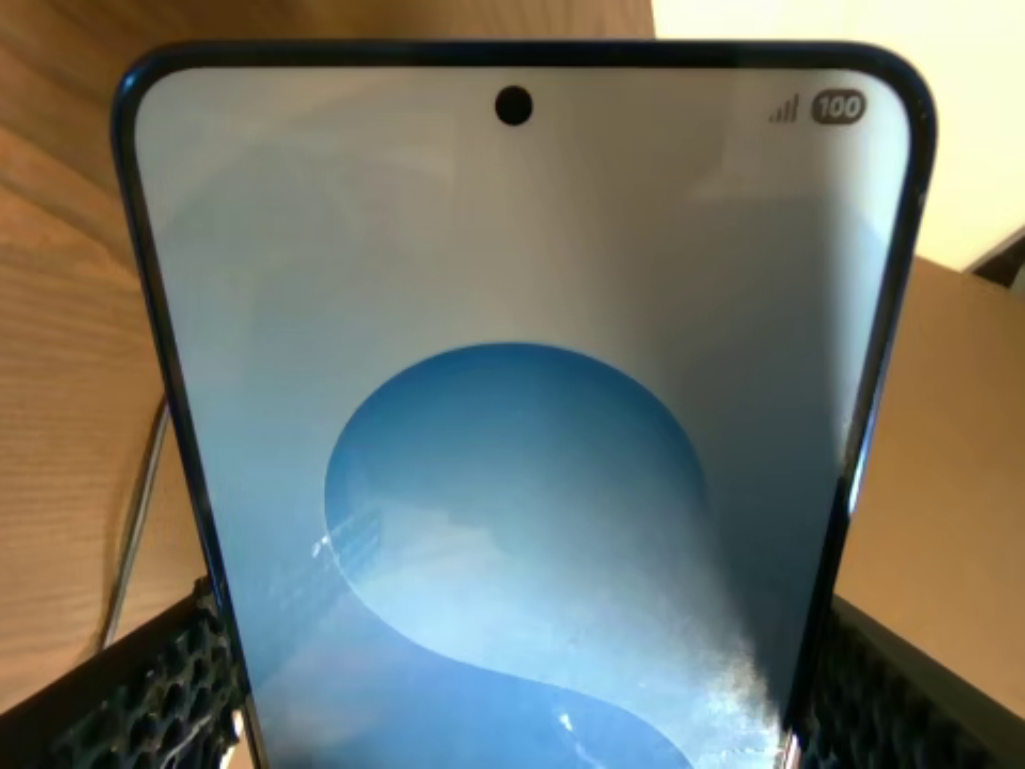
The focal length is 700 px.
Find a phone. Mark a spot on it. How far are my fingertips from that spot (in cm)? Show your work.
Where the fingertips would meet: at (515, 631), depth ≈ 9.5 cm
Phone: at (524, 259), depth ≈ 6.9 cm
Ahead = object depth - fingertip depth = 6.9 - 9.5 = -2.6 cm
Right of the fingertips ≈ 0.1 cm
Down from the fingertips ≈ -4.6 cm
Straight-line distance = sqrt(ahead^2 + right^2 + down^2) = sqrt((-2.6)^2 + 0.1^2 + (-4.6)^2) = 5.3 cm
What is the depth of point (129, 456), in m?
0.288
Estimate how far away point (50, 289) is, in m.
0.222
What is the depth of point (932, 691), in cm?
6.7
